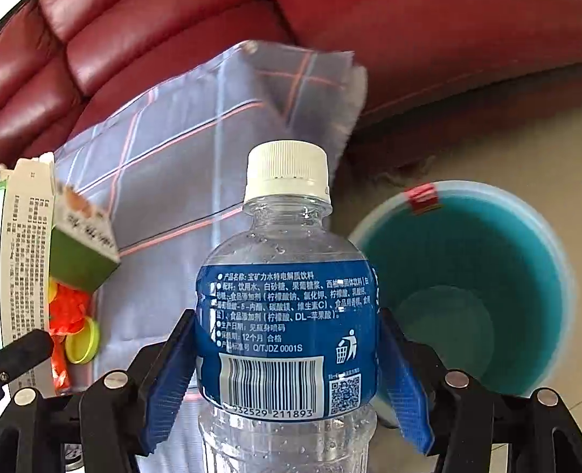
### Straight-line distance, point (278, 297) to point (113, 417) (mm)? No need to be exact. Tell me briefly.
That's roughly 53 mm.

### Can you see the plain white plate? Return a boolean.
False

